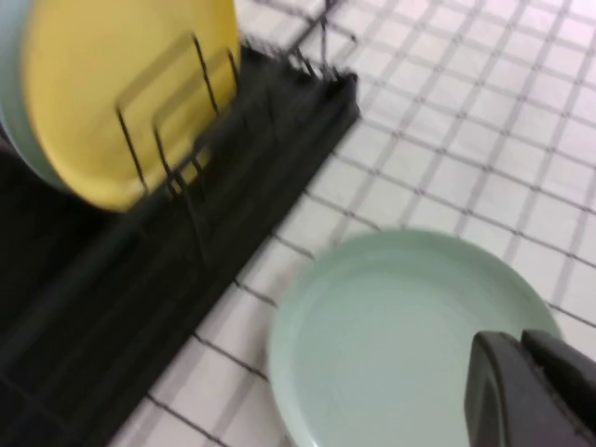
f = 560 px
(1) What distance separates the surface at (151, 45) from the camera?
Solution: Somewhere near 0.39m.
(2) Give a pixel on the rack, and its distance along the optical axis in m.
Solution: (113, 308), 0.38m
